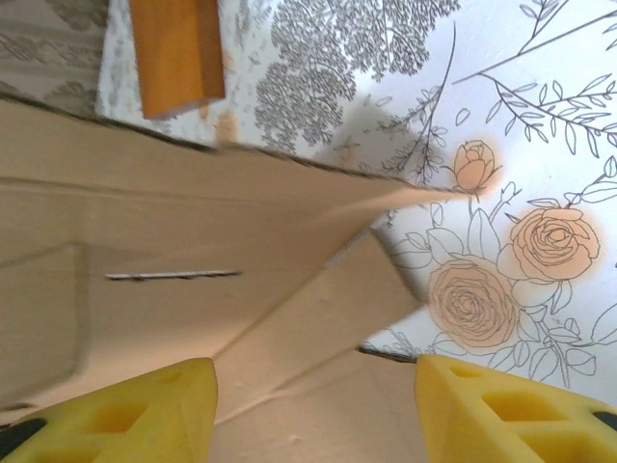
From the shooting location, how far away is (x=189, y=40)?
25.8 cm

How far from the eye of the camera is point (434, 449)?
0.082 meters

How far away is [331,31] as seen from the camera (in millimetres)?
188

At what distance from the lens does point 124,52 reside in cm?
39.9

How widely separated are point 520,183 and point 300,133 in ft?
0.399

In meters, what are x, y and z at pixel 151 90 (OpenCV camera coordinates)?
(-0.136, -0.120, 0.318)

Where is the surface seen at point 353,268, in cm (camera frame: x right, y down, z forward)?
(2.2, 2.0, 19.8)

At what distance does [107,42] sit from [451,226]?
0.462m

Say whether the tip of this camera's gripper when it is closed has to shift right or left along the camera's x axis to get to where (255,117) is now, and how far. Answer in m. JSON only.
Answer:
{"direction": "left", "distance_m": 0.037}

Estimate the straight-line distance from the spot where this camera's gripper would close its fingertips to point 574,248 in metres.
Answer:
0.097

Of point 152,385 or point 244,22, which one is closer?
point 152,385

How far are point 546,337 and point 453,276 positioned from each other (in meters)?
0.040

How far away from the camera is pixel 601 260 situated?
0.120 meters

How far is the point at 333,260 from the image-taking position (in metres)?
0.206

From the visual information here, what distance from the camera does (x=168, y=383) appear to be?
77mm

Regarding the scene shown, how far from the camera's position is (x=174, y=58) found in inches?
11.03

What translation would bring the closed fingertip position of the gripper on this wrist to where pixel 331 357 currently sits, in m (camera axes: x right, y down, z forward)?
(0.010, 0.039, 0.129)

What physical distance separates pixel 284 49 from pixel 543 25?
5.31 inches

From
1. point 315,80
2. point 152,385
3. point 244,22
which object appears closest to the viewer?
point 152,385

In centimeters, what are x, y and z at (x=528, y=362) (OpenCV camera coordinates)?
(8.3, 5.0, 14.2)

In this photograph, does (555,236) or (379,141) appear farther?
(379,141)

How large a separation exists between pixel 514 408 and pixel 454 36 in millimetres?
131

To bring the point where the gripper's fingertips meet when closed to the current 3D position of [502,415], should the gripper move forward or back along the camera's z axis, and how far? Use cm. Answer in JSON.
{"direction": "back", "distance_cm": 2.0}

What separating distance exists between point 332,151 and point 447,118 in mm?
66

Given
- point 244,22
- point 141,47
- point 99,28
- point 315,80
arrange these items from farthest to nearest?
point 99,28, point 141,47, point 244,22, point 315,80

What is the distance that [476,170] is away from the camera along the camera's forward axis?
145mm

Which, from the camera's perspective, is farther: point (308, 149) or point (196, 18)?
point (196, 18)
